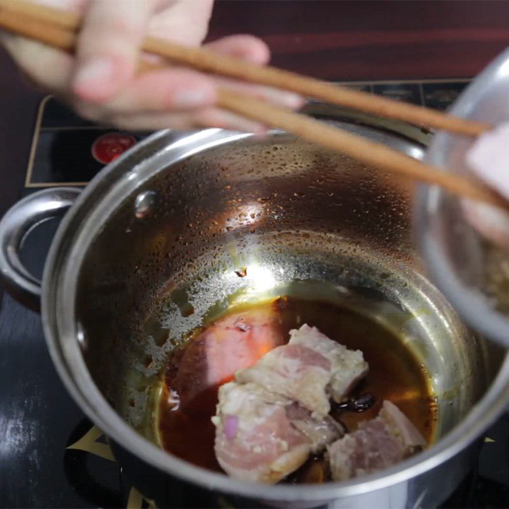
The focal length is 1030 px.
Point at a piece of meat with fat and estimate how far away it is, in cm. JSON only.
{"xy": [308, 370], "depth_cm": 49.9}
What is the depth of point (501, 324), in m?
0.375
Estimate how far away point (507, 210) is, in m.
0.392
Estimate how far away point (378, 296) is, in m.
0.555
